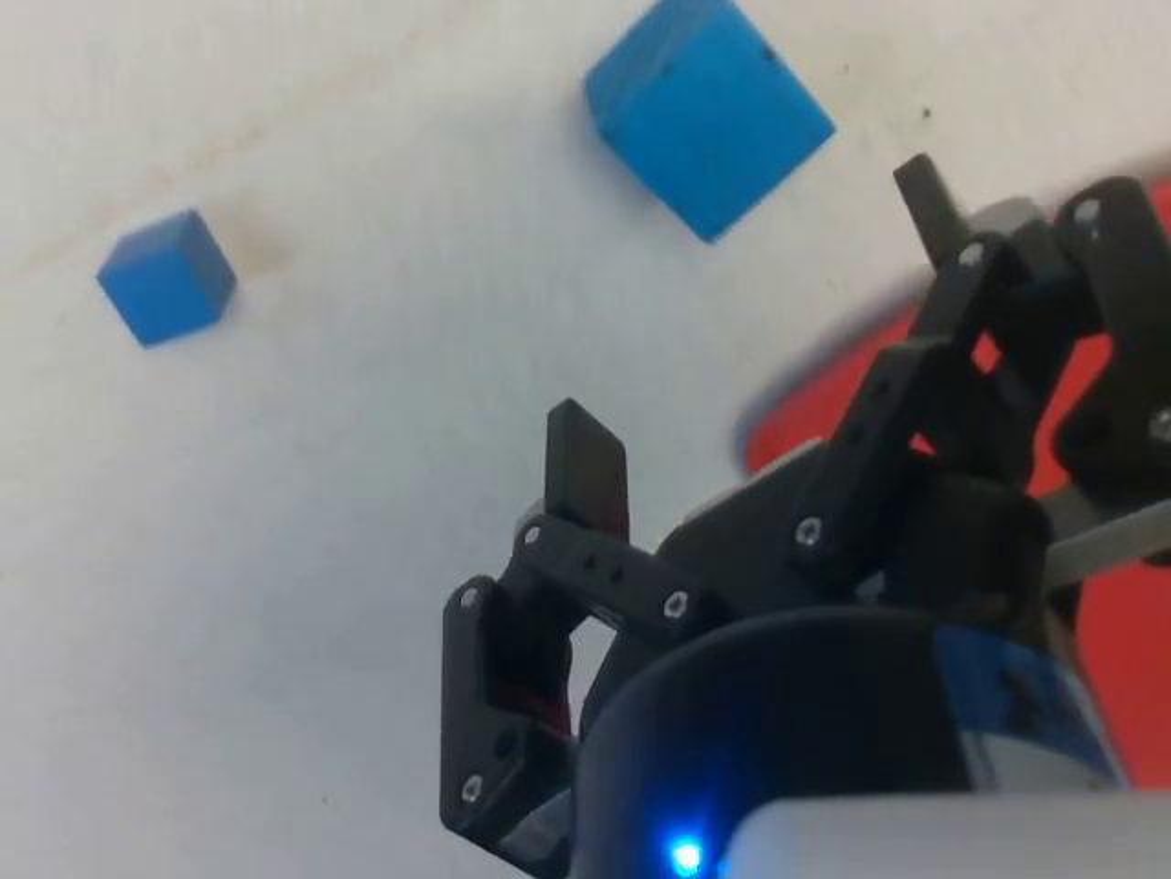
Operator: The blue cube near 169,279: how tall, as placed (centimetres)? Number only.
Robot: 3.1
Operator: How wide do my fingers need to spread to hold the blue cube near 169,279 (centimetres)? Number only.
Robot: 3.8
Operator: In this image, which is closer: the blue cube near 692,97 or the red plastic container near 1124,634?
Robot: blue cube
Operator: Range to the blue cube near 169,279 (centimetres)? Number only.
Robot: 35.0
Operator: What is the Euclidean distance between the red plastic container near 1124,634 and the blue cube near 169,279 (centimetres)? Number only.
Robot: 42.8
